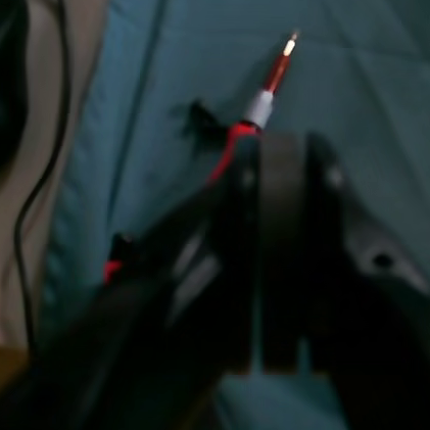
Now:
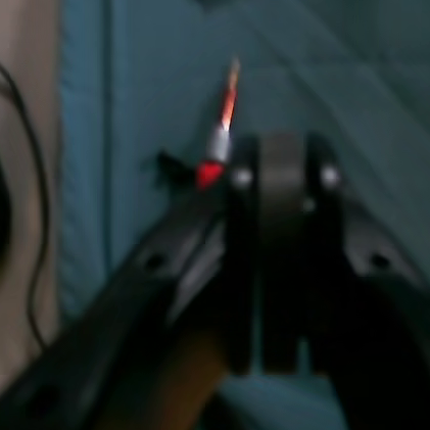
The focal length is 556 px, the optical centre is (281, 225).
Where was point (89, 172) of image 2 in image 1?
[117, 102]
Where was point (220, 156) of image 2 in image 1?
[257, 120]
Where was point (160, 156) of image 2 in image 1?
[195, 107]
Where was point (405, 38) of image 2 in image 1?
out of view
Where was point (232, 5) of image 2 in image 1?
out of view
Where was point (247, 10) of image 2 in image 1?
out of view
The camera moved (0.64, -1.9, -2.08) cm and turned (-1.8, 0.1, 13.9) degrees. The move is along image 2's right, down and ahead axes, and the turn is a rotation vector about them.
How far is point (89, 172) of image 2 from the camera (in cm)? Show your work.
Same point in image 1: (117, 102)
Lens distortion: small
With the camera's turn undone = (117, 102) rotated by (1.8, -0.1, -13.9) degrees = (88, 127)
Shift in y = 127 - 172 = -45 px
Pixels from centre = 127 - 225 = -98 px
Depth = (focal length · move down - pixels from centre · move ahead) / shift = (556 · (-1.9) - (-98) · (-2.08)) / (-45) = (-1056.4 - 203.84) / (-45) = -1260.24 / (-45) = 28.0 cm
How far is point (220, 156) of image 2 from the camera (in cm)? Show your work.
Same point in image 1: (257, 120)
Lens distortion: small
With the camera's turn undone = (257, 120) rotated by (1.8, -0.1, -13.9) degrees = (229, 111)
Shift in y = 111 - 156 = -45 px
Pixels from centre = 111 - 225 = -114 px
Depth = (focal length · move down - pixels from centre · move ahead) / shift = (556 · (-1.9) - (-114) · (-2.08)) / (-45) = (-1056.4 - 237.12) / (-45) = -1293.52 / (-45) = 28.7 cm
